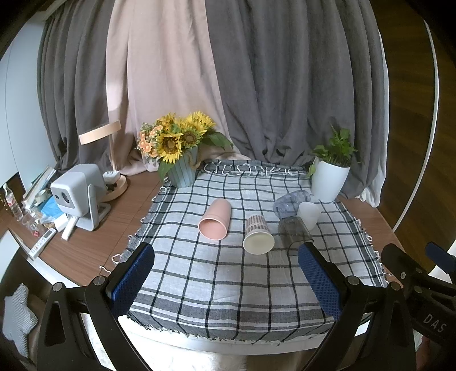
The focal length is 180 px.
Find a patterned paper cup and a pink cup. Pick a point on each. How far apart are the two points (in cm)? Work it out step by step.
Patterned paper cup: at (258, 235), depth ≈ 39.3 cm
Pink cup: at (215, 219), depth ≈ 41.5 cm
Difference in the image plane ≈ 10.6 cm
Depth difference = 41.5 - 39.3 = 2.2 cm
Distance = √(difference in the image plane² + depth difference²) = √(10.6² + 2.2²) = 10.8 cm
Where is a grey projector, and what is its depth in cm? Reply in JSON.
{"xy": [75, 191], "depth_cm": 36.5}
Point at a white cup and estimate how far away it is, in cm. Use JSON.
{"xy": [308, 215], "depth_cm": 44.2}
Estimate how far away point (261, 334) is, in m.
0.259
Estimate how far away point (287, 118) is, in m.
0.590
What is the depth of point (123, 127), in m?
0.690
